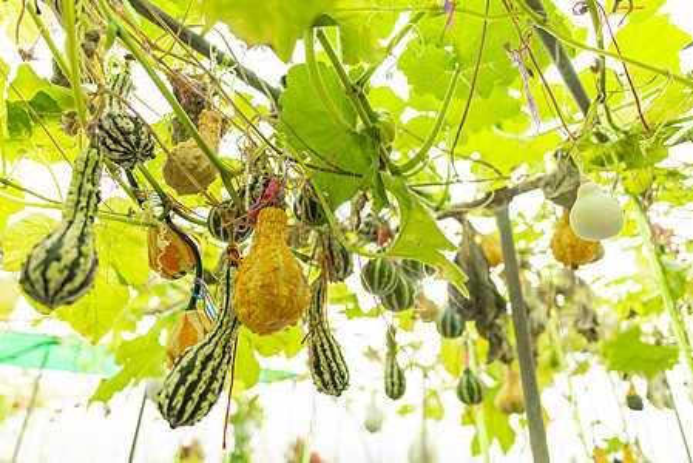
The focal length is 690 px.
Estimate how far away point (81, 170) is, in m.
0.59
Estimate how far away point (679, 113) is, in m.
1.02
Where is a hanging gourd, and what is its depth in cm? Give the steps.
Location: (202, 364)
Endpoints: (175, 426), (236, 269)
Apparent size = sqrt((236 - 175)^2 + (426 - 269)^2) = 168 px
Actual size ≈ 15.3 cm
Distance = focal length * actual size / apparent size = 690 * 15.3 / 168 = 62.8 cm
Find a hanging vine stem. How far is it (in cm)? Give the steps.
Location: (321, 84)
Endpoints: (303, 34), (346, 131)
Apparent size = sqrt((346 - 303)^2 + (131 - 34)^2) = 106 px
Actual size ≈ 10.5 cm
Distance = focal length * actual size / apparent size = 690 * 10.5 / 106 = 68.3 cm
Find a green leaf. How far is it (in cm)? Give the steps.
Location: (326, 136)
Endpoints: (292, 67), (355, 192)
Apparent size = sqrt((355 - 292)^2 + (192 - 67)^2) = 140 px
Actual size ≈ 16.3 cm
Distance = focal length * actual size / apparent size = 690 * 16.3 / 140 = 80.3 cm
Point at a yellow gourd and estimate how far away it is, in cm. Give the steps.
Location: (270, 278)
Endpoints: (269, 334), (272, 207)
Apparent size = sqrt((272 - 269)^2 + (334 - 207)^2) = 127 px
Actual size ≈ 12.1 cm
Distance = focal length * actual size / apparent size = 690 * 12.1 / 127 = 65.7 cm
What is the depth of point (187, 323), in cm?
74.5
